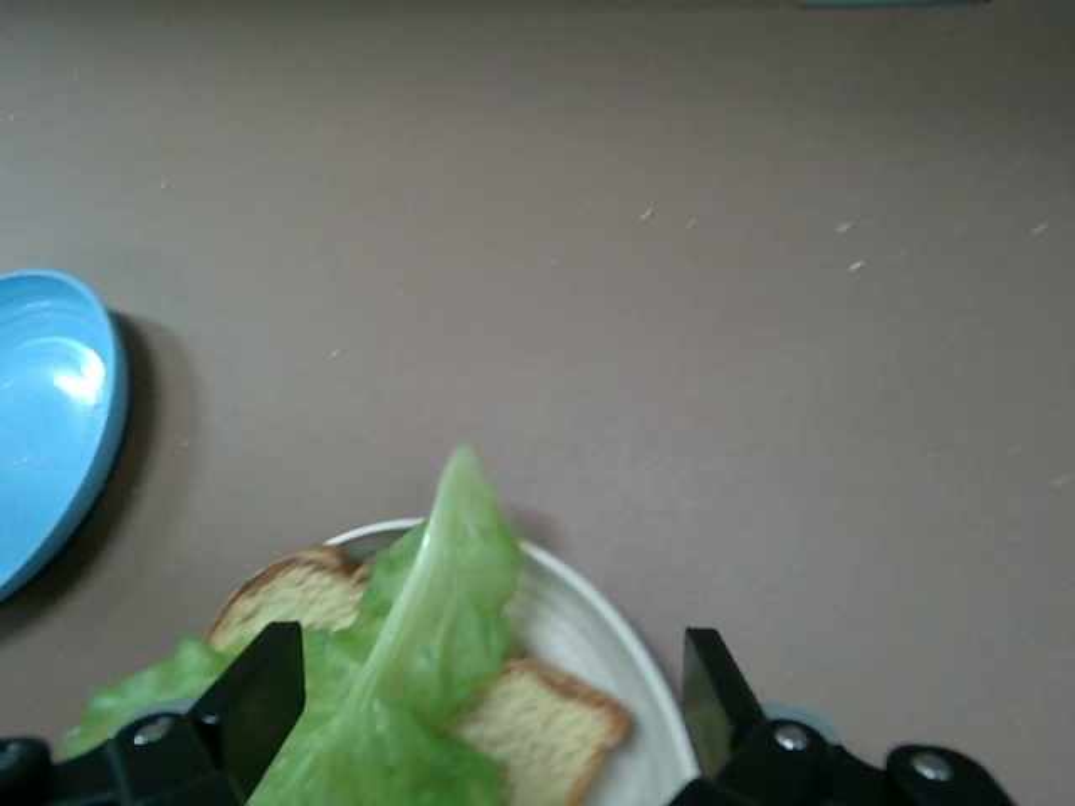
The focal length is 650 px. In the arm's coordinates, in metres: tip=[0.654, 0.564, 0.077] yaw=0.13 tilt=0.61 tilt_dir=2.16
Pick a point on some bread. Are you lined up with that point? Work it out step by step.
Bread: pixel (538, 731)
Where the gripper would land, going straight down: (565, 655)
Gap right in the picture ≈ -0.007 m
Gap up in the picture ≈ -0.022 m
Picture right, in the arm's axes = (cos(yaw), sin(yaw)) = (cos(0.13), sin(0.13)) = (0.992, 0.130)
Picture up, in the arm's axes = (-sin(yaw), cos(yaw)) = (-0.130, 0.992)
Move = gap right · picture right + gap up · picture up = -0.007 · (0.992, 0.130) + (-0.022) · (-0.130, 0.992) = (-0.004, -0.023) m
New position = tip + move = (0.654, 0.564) + (-0.004, -0.023) = (0.650, 0.541) m
Distance to move = √((-0.004)² + (-0.023)²) = 0.023 m
Lined up (within 0.02 m)? 0.023 ≥ 0.02, so no
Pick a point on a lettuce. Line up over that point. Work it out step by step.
Lettuce: pixel (412, 655)
Where the gripper would land, going straight down: (565, 655)
Gap right in the picture ≈ -0.036 m
Gap up in the picture ≈ 0.000 m
Picture right, in the arm's axes = (cos(yaw), sin(yaw)) = (cos(0.13), sin(0.13)) = (0.992, 0.130)
Picture up, in the arm's axes = (-sin(yaw), cos(yaw)) = (-0.130, 0.992)
Move = gap right · picture right + gap up · picture up = -0.036 · (0.992, 0.130) + 0.000 · (-0.130, 0.992) = (-0.036, -0.005) m
New position = tip + move = (0.654, 0.564) + (-0.036, -0.005) = (0.618, 0.559) m
Distance to move = √((-0.036)² + (-0.005)²) = 0.036 m
Lined up already (within 0.02 m)? 0.036 ≥ 0.02, so no
